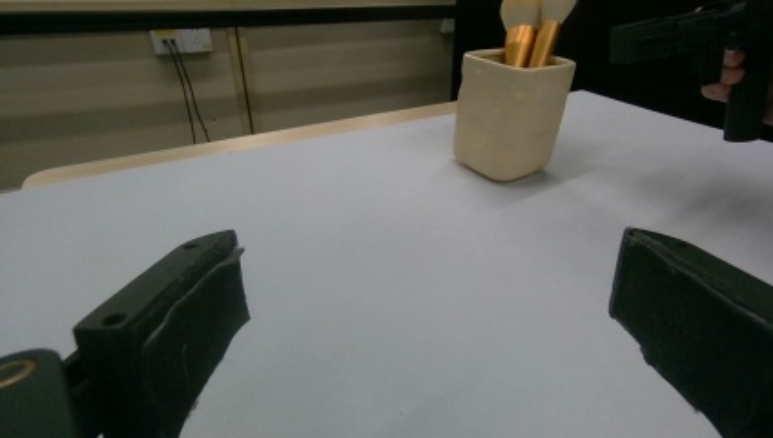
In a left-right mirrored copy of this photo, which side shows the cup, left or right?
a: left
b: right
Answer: a
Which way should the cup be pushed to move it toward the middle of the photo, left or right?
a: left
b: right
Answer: a
